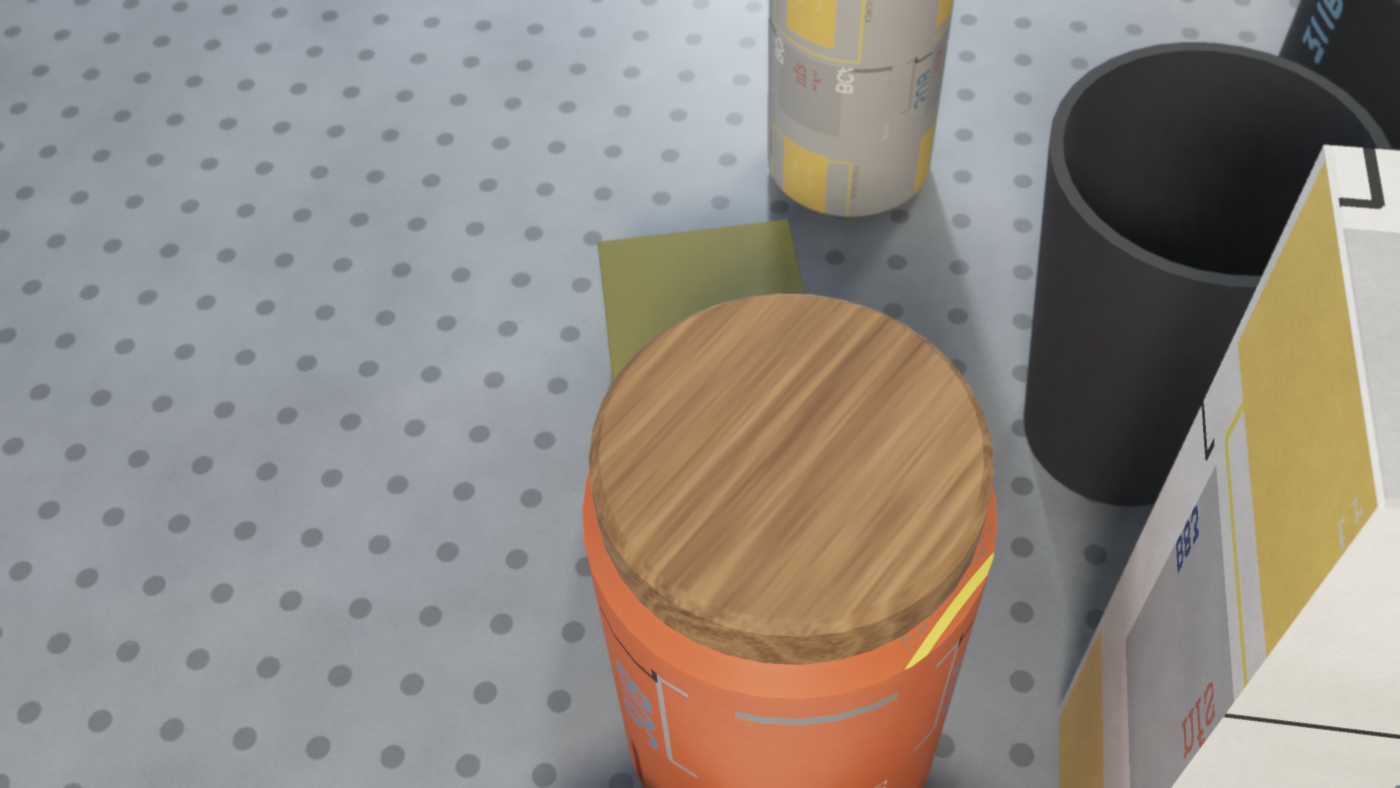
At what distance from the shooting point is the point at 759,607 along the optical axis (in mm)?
218

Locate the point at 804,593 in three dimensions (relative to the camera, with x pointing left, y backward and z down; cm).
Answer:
(-1.7, -21.9, 3.2)

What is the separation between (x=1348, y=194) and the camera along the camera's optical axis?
17.5 cm

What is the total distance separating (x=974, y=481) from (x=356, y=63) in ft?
1.10

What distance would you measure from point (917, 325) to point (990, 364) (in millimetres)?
25

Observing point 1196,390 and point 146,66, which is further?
point 146,66

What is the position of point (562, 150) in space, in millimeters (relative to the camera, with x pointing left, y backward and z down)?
(46, -461, -82)

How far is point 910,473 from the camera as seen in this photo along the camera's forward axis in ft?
0.76

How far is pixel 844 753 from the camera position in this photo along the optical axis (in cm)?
25.5

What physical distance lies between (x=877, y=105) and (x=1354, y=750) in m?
0.24

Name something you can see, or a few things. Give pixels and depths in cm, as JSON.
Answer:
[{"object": "jar", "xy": [788, 545], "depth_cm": 22.4}]

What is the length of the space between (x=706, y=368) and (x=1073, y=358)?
0.12m

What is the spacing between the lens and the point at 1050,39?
0.48 m

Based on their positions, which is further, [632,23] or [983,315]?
[632,23]

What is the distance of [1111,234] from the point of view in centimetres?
28.9

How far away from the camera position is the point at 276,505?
15.16 inches

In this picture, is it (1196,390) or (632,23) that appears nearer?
(1196,390)

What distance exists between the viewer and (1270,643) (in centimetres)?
18.3
